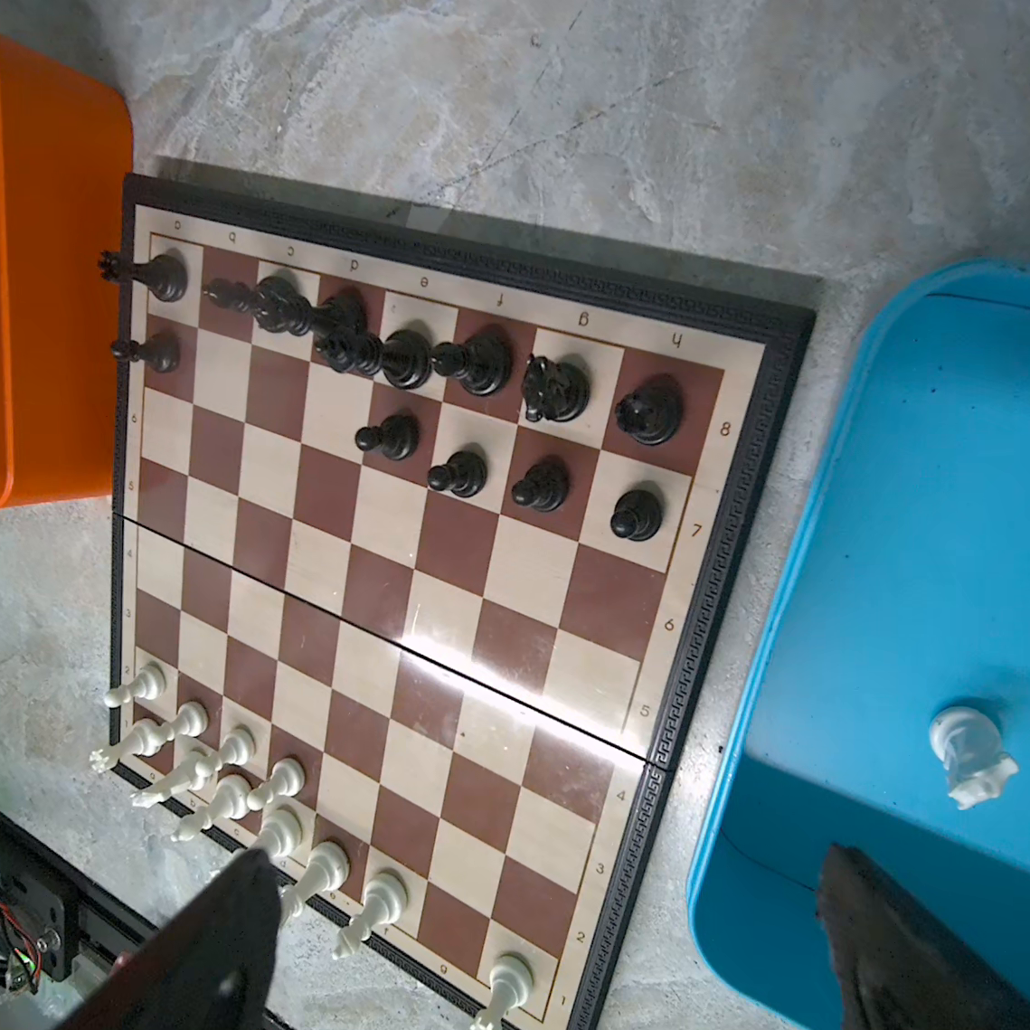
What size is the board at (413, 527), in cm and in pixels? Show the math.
Real span ≈ 28.3 cm
Edges: (335, 919), (470, 245)
Span in pixels = √((470 - 335)² + (919 - 245)²) = 687 px
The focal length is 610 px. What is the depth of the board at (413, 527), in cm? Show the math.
Distance = focal length · real span / span in pixels = 610 · 28.3 / 687 = 25.1 cm
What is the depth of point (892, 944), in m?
0.075
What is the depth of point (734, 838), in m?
0.220
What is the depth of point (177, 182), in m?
0.258
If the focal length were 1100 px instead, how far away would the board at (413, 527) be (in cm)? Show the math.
Distance = focal length · real span / span in pixels = 1100 · 28.3 / 687 = 45.3 cm
